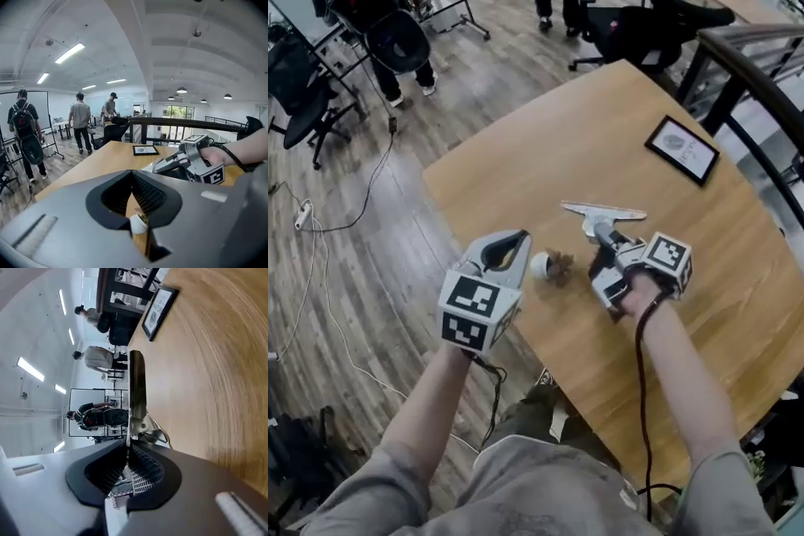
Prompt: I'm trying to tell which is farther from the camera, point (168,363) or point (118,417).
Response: point (118,417)

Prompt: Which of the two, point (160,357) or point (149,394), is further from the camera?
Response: point (149,394)

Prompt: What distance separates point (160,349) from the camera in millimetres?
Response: 291

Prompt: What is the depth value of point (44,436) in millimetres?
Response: 2887

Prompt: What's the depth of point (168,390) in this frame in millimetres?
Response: 265

